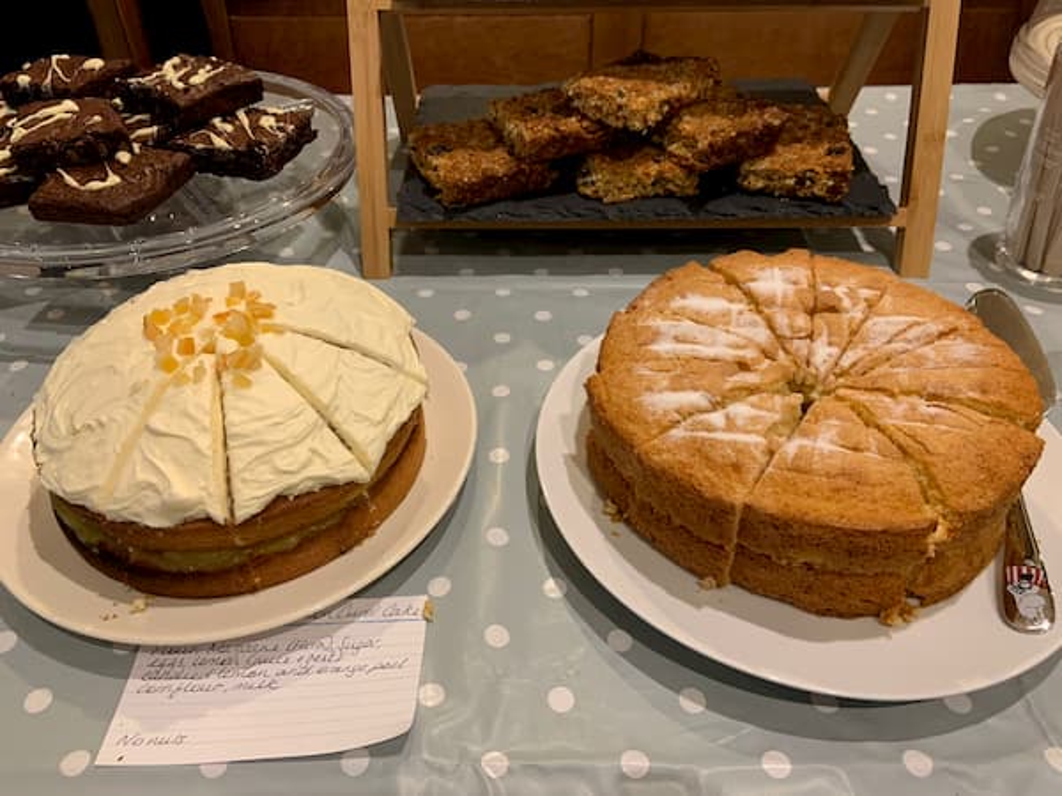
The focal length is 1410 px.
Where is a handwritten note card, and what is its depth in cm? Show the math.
Pixel: (277, 688)
Endpoints: (107, 734), (422, 653)
Span in the image = √((422 − 107)² + (734 − 653)²) = 325 px
Real span ≈ 16.0 cm
Depth = focal length × real span / span in the image = 1410 × 16.0 / 325 = 69.4 cm
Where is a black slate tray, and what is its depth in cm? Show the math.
Pixel: (634, 211)
Endpoints: (404, 172), (889, 197)
Span in the image = √((889 − 404)² + (197 − 172)²) = 486 px
Real span ≈ 33.9 cm
Depth = focal length × real span / span in the image = 1410 × 33.9 / 486 = 98.4 cm
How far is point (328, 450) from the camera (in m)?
0.694
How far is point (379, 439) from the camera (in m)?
0.705
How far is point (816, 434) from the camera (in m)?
0.705
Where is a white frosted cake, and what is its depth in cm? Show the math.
Pixel: (232, 427)
Endpoints: (48, 490), (420, 363)
Span in the image = √((420 − 48)² + (490 − 363)²) = 393 px
Real span ≈ 19.5 cm
Depth = focal length × real span / span in the image = 1410 × 19.5 / 393 = 70.0 cm
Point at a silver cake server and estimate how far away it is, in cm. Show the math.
Pixel: (1020, 536)
Endpoints: (1009, 296), (1031, 632)
Span in the image = √((1031 − 1009)² + (632 − 296)²) = 337 px
Real span ≈ 16.9 cm
Depth = focal length × real span / span in the image = 1410 × 16.9 / 337 = 70.7 cm
